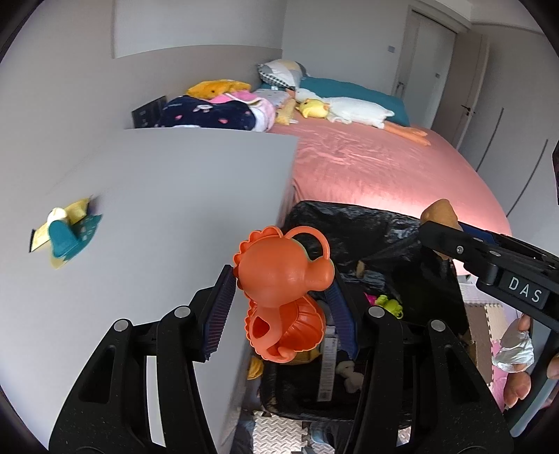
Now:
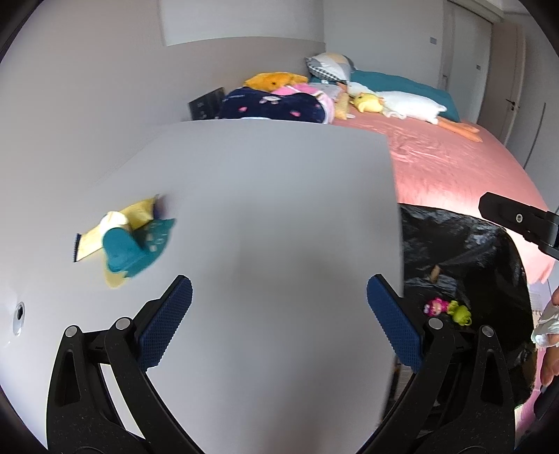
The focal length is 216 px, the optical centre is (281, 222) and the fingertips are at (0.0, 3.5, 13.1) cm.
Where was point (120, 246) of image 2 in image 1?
[61, 236]
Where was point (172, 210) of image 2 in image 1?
[101, 208]
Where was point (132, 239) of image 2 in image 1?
[70, 230]
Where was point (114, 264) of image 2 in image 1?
[57, 251]
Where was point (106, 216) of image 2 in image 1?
[52, 212]
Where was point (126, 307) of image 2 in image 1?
[63, 284]
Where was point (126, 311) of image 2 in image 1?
[63, 288]
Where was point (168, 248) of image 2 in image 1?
[95, 237]
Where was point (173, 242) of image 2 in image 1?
[99, 232]
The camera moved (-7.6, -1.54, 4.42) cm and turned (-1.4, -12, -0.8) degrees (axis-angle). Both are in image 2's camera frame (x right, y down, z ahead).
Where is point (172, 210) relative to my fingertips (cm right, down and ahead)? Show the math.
Same point in image 1: (101, 208)
Lens distortion: too large to triangulate
Depth by eye ≈ 23.8 cm
Right of the camera ≈ -13.2 cm
Down from the camera ≈ -1.5 cm
Offset = (right, down, depth) − fingertips = (-13.2, -1.5, 23.8) − (0.0, 3.5, 13.1) = (-13.2, -5.0, 10.7) cm
Between the fingers? no
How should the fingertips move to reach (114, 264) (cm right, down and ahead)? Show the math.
Same point in image 1: (57, 251)
Lens distortion: too large to triangulate
Depth by eye ≈ 17.3 cm
Right of the camera ≈ -17.4 cm
Down from the camera ≈ 4.4 cm
Offset = (right, down, depth) − fingertips = (-17.4, 4.4, 17.3) − (0.0, 3.5, 13.1) = (-17.4, 0.9, 4.2) cm
Between the fingers? no
